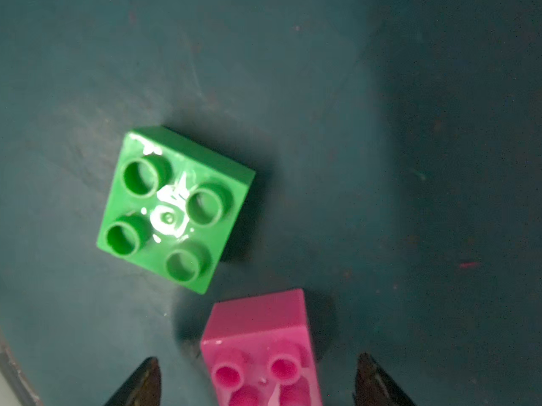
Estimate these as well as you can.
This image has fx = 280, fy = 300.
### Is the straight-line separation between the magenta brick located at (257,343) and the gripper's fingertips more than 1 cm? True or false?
true

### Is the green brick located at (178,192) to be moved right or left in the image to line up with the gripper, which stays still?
right

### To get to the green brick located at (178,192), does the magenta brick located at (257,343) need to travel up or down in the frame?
up

